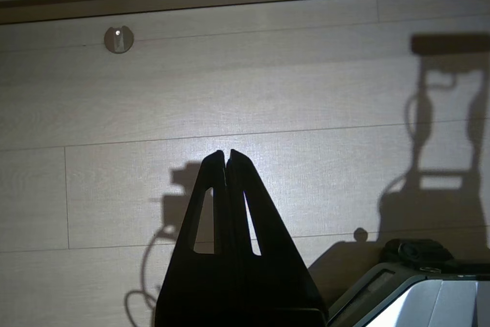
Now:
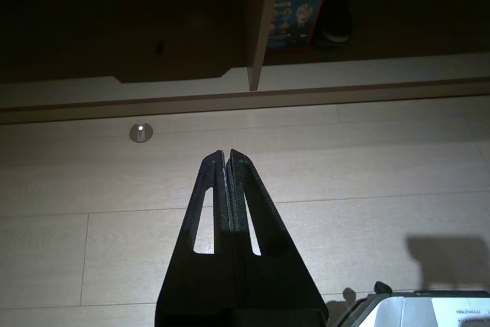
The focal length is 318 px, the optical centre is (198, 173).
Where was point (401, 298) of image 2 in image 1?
[438, 281]
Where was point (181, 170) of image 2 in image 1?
[172, 90]
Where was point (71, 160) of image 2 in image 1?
[33, 79]
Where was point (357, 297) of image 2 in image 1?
[369, 237]
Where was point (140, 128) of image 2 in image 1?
[117, 33]
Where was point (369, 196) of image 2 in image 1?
[400, 123]
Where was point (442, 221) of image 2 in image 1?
[482, 152]
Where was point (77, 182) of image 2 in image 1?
[46, 108]
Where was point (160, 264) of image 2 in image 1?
[152, 204]
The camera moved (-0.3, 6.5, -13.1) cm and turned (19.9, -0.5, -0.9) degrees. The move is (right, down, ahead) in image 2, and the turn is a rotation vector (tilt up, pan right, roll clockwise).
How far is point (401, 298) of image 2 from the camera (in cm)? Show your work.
In image 1: (438, 281)
Lens distortion: small
With the camera's turn undone = (438, 281) rotated by (-19.9, 0.5, 0.9) degrees = (492, 434)
Parallax in y = 434 - 298 = 136 px
Pixels from centre = 434 - 173 = 261 px
Depth = (focal length × move down - pixels from centre × move ahead) / parallax = (318 × 6.5 - 261 × (-13.1)) / 136 = (2067 - (-3419.1)) / 136 = 5486.1 / 136 = 40.3 cm
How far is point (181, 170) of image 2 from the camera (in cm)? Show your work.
In image 1: (172, 90)
Lens distortion: small
With the camera's turn undone = (172, 90) rotated by (-19.9, 0.5, 0.9) degrees = (176, 202)
Parallax in y = 202 - 170 = 32 px
Pixels from centre = 202 - 173 = 29 px
Depth = (focal length × move down - pixels from centre × move ahead) / parallax = (318 × 6.5 - 29 × (-13.1)) / 32 = (2067 - (-379.9)) / 32 = 2446.9 / 32 = 76.5 cm
